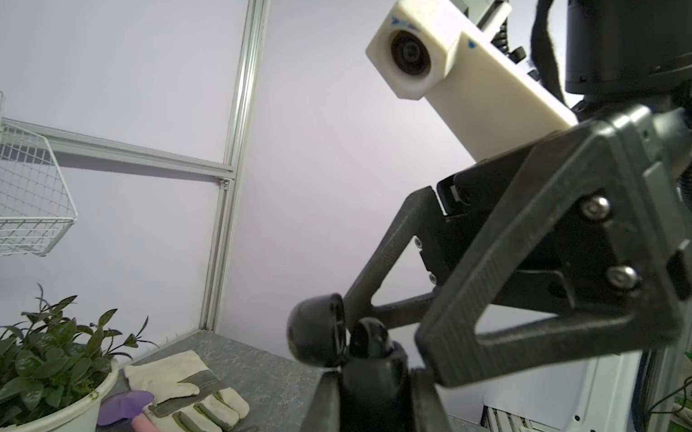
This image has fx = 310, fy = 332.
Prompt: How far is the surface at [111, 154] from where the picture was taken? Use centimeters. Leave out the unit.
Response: 54.5

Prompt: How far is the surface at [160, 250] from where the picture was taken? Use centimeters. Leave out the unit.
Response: 70.0

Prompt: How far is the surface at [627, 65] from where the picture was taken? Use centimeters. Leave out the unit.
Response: 11.8

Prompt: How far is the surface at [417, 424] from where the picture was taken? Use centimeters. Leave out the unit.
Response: 7.2

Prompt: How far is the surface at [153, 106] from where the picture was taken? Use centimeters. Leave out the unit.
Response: 62.7

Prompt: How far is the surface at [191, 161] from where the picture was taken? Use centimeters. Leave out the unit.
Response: 70.3

